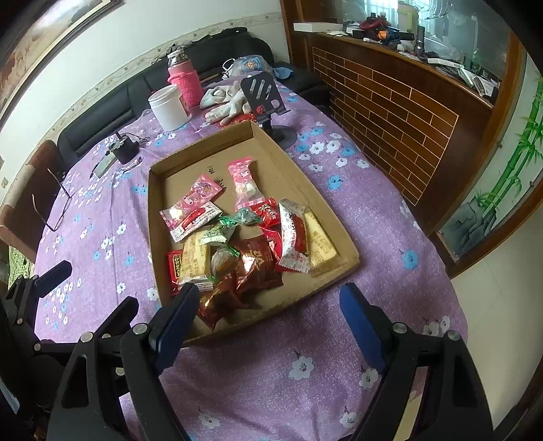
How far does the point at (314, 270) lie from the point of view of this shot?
The estimated depth of the point at (314, 270) from the camera is 8.5 inches.
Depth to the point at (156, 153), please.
In this image, the depth of the point at (156, 153) is roughly 15.6 inches.
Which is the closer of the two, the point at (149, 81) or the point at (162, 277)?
Between the point at (149, 81) and the point at (162, 277), the one closer to the camera is the point at (162, 277).
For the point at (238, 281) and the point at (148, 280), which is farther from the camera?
Measured from the camera, the farther of the point at (238, 281) and the point at (148, 280) is the point at (148, 280).
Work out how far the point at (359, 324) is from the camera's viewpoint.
Seen from the camera, the point at (359, 324) lies at a depth of 3.3 inches.
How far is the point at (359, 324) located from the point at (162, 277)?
From the point at (359, 324) to the point at (162, 277) it is 8.6 inches.
